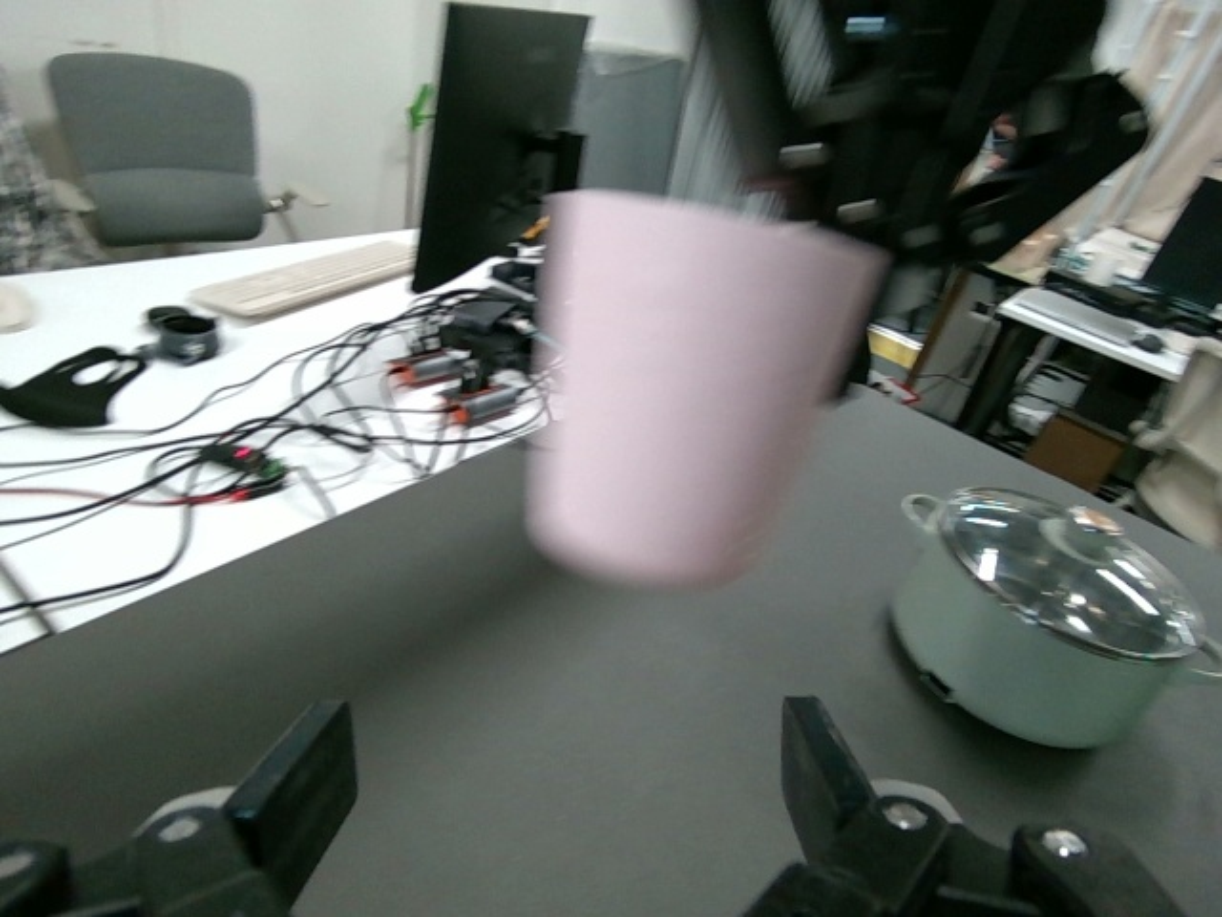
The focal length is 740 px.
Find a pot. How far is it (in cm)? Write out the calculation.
Pixel: (1033, 616)
Opposite edges: (1047, 744), (1069, 508)
Span in pixels = √((1069 - 1047)² + (744 - 508)²) = 237 px
True span ≈ 21.8 cm
Distance from the camera = focal length · true span / span in pixels = 740 · 21.8 / 237 = 68.1 cm
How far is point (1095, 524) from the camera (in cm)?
68.0
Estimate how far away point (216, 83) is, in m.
1.843
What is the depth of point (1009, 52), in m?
0.225
